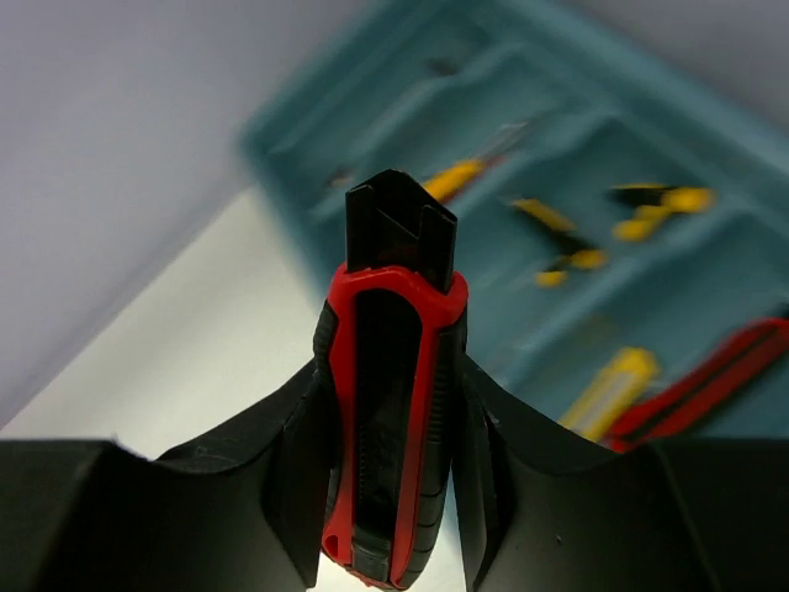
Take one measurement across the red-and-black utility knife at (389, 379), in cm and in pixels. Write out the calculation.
Physical size ≈ 3.2 cm
Edge pixels: (321, 372), (460, 387)
Size in pixels = √((460 - 321)² + (387 - 372)²) = 140 px
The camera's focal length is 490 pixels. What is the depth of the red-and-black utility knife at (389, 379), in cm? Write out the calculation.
Depth = focal length × physical size / size in pixels = 490 × 3.2 / 140 = 11.2 cm
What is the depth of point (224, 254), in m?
0.614
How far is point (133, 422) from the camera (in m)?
0.592
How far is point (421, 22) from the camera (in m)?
0.498
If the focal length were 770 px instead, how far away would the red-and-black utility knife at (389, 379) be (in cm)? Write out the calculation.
Depth = focal length × physical size / size in pixels = 770 × 3.2 / 140 = 17.6 cm
